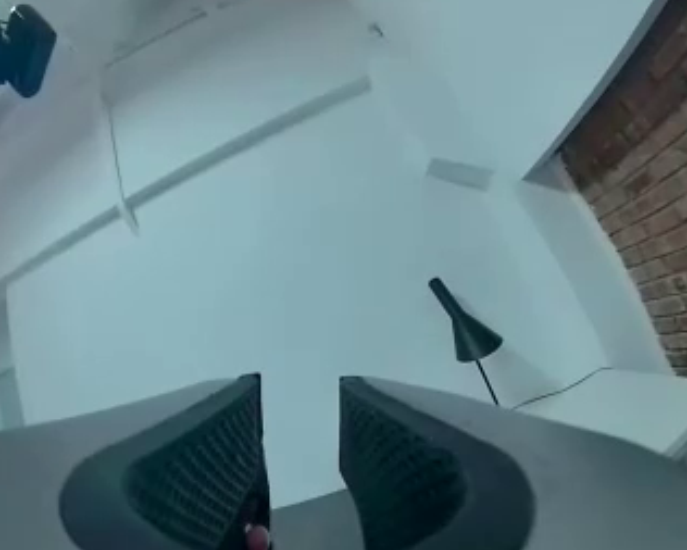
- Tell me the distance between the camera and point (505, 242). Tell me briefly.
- Approximately 106.7 cm.
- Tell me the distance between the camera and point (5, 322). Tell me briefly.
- Approximately 124.8 cm.
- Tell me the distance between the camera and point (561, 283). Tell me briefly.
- Approximately 91.3 cm.
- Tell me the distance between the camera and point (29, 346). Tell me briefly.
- Approximately 118.6 cm.
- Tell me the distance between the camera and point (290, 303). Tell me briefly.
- Approximately 110.9 cm.
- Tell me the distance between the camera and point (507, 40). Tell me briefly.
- Approximately 64.5 cm.
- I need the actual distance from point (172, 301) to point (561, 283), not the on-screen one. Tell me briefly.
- ~130.7 cm
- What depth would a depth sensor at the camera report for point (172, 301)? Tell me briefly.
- Depth: 115.0 cm.
